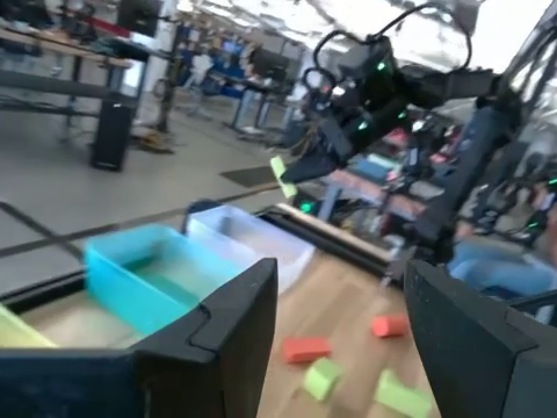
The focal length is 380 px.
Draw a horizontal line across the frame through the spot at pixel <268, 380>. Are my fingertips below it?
No
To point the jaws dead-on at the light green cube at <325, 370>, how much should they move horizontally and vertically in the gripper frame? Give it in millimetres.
Right by 2 millimetres, down by 258 millimetres
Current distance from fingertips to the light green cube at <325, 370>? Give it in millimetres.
353 millimetres
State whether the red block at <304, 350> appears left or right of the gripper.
Left
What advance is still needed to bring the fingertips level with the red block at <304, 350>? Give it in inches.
11.2 inches
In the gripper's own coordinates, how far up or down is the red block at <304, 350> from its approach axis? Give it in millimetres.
Down by 266 millimetres
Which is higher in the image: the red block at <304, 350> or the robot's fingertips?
The robot's fingertips
